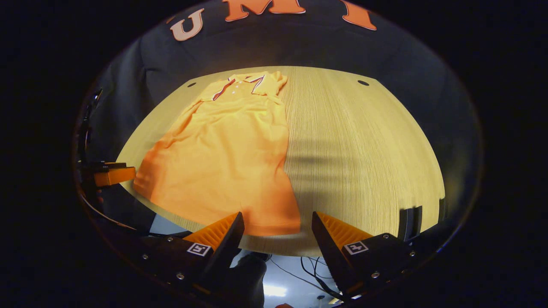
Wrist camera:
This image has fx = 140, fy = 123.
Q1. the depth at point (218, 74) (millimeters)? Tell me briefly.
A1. The z-distance from the camera to point (218, 74) is 549 mm.

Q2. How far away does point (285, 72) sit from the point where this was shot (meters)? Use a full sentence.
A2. From the viewpoint of this photo, point (285, 72) is 0.461 m away.

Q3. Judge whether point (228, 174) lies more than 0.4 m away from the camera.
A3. No.

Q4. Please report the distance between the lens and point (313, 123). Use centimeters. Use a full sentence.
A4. From the viewpoint of this photo, point (313, 123) is 25.5 cm away.

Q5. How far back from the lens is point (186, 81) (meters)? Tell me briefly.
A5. Point (186, 81) has a depth from the camera of 0.587 m.

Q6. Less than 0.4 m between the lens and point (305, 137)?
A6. Yes.

